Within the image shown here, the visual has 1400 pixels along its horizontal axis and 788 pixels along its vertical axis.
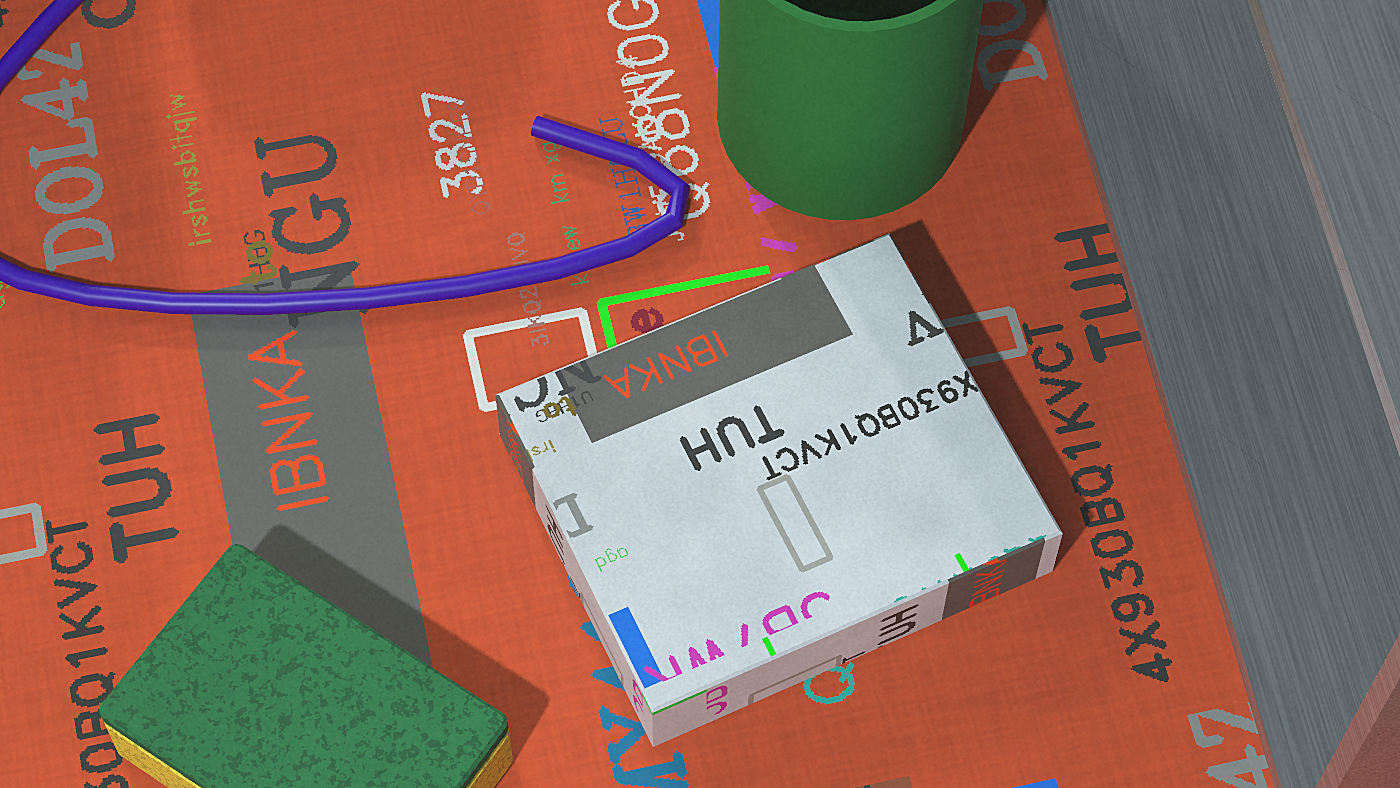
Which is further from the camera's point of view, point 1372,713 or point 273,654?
point 273,654

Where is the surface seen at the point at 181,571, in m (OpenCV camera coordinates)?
(-0.135, 0.046, 0.798)

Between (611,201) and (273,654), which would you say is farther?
(611,201)

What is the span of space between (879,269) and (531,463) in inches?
4.22

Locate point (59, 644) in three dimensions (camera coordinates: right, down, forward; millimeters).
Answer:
(-165, 64, 788)

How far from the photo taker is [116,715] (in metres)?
0.748

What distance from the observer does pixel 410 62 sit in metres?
0.870

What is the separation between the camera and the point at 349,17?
87.7cm

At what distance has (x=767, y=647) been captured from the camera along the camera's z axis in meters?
0.762

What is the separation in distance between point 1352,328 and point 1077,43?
0.375ft

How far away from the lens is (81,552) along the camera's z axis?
80.0 cm

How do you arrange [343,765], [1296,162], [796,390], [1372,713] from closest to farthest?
[1372,713] → [343,765] → [796,390] → [1296,162]

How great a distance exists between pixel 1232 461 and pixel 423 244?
227 mm

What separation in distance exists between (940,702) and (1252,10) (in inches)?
8.00

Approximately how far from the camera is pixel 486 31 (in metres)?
0.875

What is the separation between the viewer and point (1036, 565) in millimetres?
789

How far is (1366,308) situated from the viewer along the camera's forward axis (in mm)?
638
